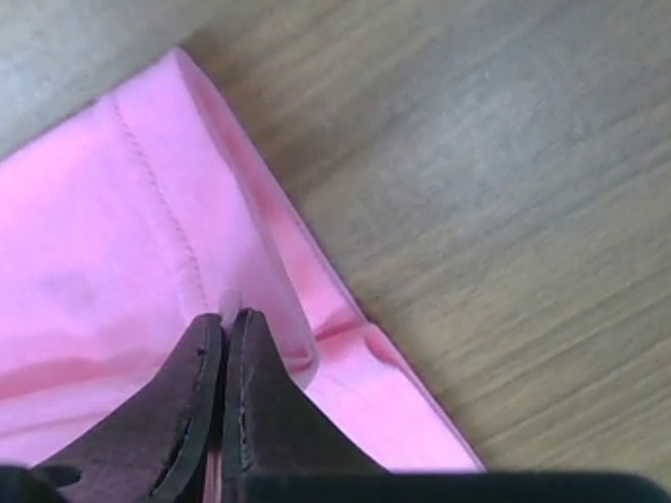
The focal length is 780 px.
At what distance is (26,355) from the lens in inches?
8.04

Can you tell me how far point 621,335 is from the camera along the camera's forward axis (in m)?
0.22

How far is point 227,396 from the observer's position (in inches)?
3.95

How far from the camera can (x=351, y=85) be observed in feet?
0.60

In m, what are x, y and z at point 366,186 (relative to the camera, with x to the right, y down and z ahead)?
(0.007, -0.016, 0.194)

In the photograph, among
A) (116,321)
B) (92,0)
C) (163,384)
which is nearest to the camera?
(163,384)

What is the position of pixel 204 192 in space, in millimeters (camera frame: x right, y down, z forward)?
(-33, -15, 189)

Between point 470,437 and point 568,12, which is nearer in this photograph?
point 568,12

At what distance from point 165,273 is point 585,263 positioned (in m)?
0.11

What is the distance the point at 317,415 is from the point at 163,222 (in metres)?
0.11

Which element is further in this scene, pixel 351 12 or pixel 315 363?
pixel 315 363

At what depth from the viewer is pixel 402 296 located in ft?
0.68

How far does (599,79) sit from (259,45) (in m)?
0.08

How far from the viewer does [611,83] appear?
0.19 meters

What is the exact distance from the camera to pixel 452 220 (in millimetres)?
199

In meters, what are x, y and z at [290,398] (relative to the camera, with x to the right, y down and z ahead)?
(-0.006, 0.019, 0.099)

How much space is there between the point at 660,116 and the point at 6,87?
6.19 inches

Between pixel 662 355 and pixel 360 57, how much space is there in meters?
0.12

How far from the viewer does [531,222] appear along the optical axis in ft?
0.66

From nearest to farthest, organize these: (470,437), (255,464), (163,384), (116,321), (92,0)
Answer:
(255,464), (163,384), (92,0), (116,321), (470,437)

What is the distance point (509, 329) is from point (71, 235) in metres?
0.12

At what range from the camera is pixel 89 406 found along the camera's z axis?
0.21 meters
